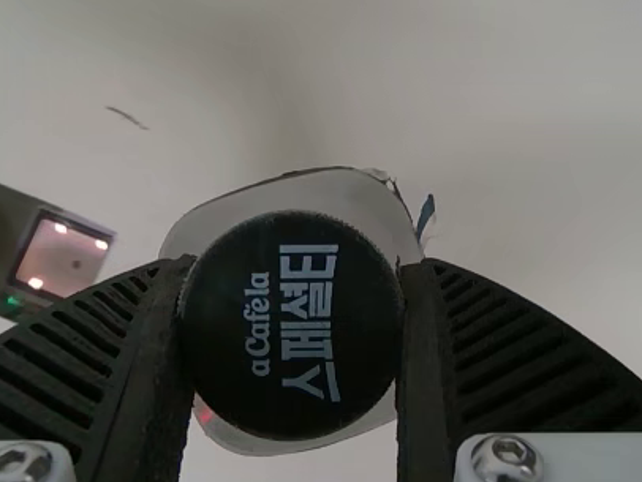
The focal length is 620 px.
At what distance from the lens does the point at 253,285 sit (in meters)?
0.100

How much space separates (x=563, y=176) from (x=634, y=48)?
83 mm

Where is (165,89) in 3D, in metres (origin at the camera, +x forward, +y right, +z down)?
(0.318, -0.079, -0.077)

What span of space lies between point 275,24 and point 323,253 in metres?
0.253

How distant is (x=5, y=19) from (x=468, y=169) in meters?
0.249

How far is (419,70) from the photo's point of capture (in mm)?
323

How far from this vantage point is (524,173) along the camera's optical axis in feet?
1.051

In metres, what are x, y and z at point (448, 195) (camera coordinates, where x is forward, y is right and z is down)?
(0.318, 0.066, -0.024)

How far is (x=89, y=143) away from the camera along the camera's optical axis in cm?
31.4

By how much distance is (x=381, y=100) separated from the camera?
0.321m

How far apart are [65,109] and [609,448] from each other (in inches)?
12.20

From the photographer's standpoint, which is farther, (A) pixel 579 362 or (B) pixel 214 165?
(B) pixel 214 165

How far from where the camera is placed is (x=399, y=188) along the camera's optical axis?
0.318 meters

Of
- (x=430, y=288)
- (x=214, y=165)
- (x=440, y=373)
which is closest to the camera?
(x=440, y=373)

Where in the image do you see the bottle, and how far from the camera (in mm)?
(294, 327), 101 mm

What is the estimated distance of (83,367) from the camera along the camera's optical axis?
0.088 m

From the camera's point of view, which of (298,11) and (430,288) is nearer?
(430,288)

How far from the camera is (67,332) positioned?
0.095 metres
